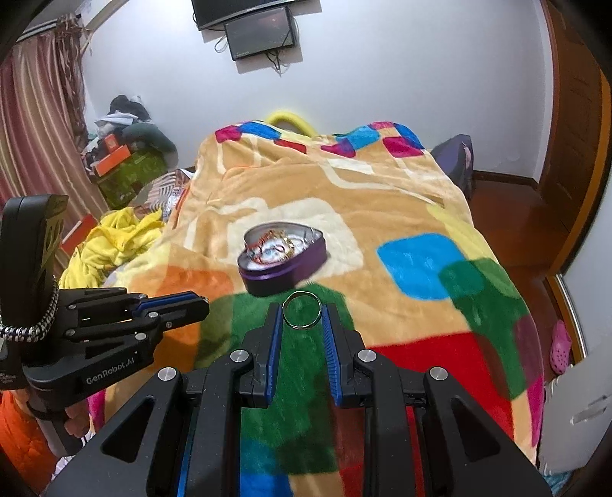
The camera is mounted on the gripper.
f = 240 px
- depth reading for the point at (162, 236): 56.9 centimeters
- farther from lens, the point at (226, 80) or the point at (421, 236): the point at (226, 80)
- depth at the point at (422, 97): 107.2 centimeters
- lens-to-point at (384, 87) distance: 109.2 centimeters
